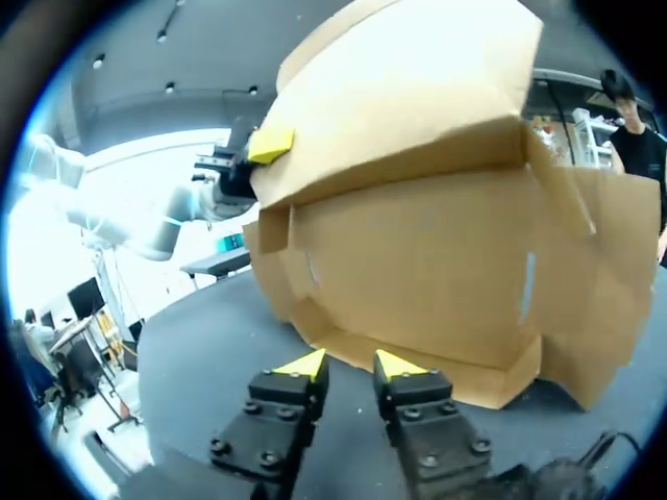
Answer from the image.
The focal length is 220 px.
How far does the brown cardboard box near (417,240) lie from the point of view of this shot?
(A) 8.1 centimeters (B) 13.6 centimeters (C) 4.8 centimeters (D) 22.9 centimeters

B

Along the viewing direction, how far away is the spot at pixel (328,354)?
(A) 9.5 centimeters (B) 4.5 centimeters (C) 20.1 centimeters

C

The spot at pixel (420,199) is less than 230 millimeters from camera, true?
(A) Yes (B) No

A

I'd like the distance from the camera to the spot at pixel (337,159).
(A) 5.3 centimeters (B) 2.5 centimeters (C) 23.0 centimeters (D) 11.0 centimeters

D

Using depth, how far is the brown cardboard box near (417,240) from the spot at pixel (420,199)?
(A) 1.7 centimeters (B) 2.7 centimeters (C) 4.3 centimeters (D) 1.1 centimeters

B

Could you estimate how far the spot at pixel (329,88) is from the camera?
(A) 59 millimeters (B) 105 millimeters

B

